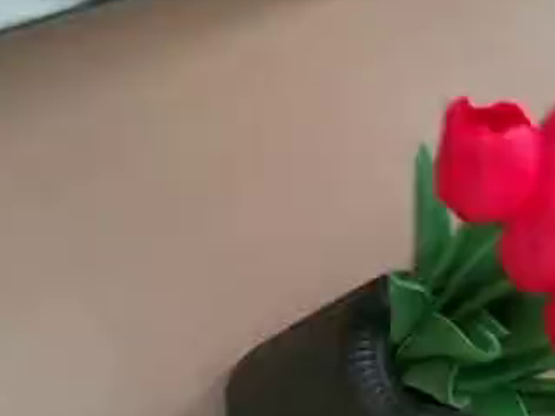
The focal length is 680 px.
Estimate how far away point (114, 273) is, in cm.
47.4
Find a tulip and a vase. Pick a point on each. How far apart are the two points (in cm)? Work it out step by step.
Tulip: at (485, 168), depth ≈ 21.9 cm
Vase: at (319, 395), depth ≈ 35.8 cm
Difference in the image plane ≈ 11.1 cm
Depth difference = 35.8 − 21.9 = 13.9 cm
Total distance = √(difference in the image plane² + depth difference²) = √(11.1² + 13.9²) = 17.8 cm
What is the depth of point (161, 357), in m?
0.474
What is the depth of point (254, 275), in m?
0.524
